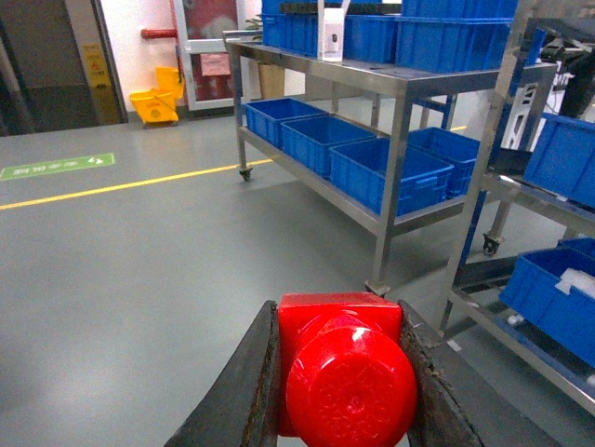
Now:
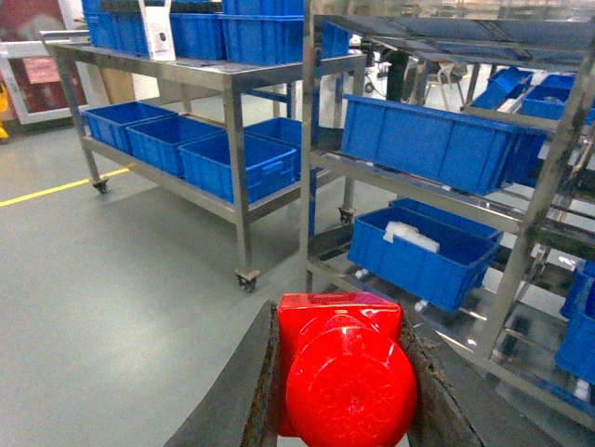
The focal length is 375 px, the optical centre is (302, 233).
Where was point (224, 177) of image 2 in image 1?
[373, 185]
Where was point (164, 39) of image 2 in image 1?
[335, 40]
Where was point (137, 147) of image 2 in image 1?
[287, 142]
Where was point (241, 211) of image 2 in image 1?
[386, 224]
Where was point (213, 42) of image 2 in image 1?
[383, 45]
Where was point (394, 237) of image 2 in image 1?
[572, 288]
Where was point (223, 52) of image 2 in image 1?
[392, 56]
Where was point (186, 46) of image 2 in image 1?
[354, 47]
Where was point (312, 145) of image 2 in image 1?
[488, 167]
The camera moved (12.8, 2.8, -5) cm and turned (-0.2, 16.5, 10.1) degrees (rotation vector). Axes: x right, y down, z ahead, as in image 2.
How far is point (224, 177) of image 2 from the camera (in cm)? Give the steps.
Same point in image 1: (373, 185)
Lens distortion: small
Without the rotation = (373, 185) rotated by (0.2, -16.5, -10.1) degrees = (255, 182)
Shift in x = 255 − 224 = 31 px
Pixels from centre = 255 − 302 = -47 px
Depth = (focal length × move right − pixels from centre × move ahead) ÷ shift = (375 × 12.8 − (-47) × (-5)) ÷ 31 = (4800 − 235) ÷ 31 = 4565 ÷ 31 = 147.3 cm
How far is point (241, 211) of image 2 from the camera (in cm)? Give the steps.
Same point in image 1: (386, 224)
Lens distortion: small
Without the rotation = (386, 224) rotated by (0.2, -16.5, -10.1) degrees = (274, 218)
Shift in x = 274 − 241 = 33 px
Pixels from centre = 274 − 302 = -28 px
Depth = (focal length × move right − pixels from centre × move ahead) ÷ shift = (375 × 12.8 − (-28) × (-5)) ÷ 33 = (4800 − 140) ÷ 33 = 4660 ÷ 33 = 141.2 cm
